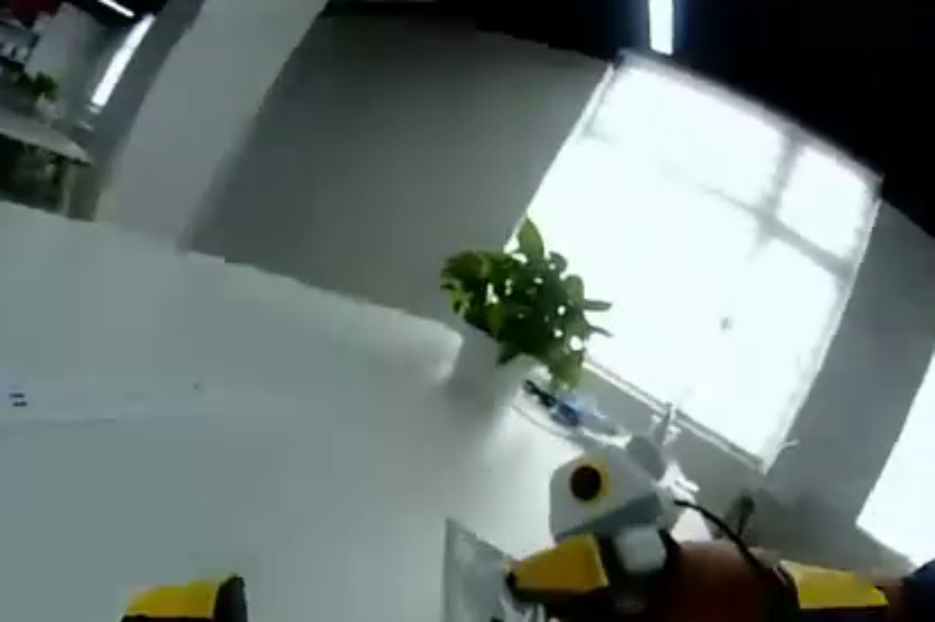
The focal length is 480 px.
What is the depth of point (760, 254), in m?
2.173
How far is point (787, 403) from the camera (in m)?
2.113
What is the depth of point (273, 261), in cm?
281.2
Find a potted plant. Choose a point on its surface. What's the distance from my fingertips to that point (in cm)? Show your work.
Where the fingertips would meet: at (489, 545), depth ≈ 12.4 cm
Potted plant: at (524, 306), depth ≈ 92.1 cm
Forward = object depth - fingertip depth = 92.1 - 12.4 = 79.7 cm
Right of the fingertips ≈ 5.3 cm
Down from the fingertips ≈ -15.7 cm
Total distance = √(forward² + right² + down²) = √(79.7² + 5.3² + (-15.7)²) = 81.4 cm
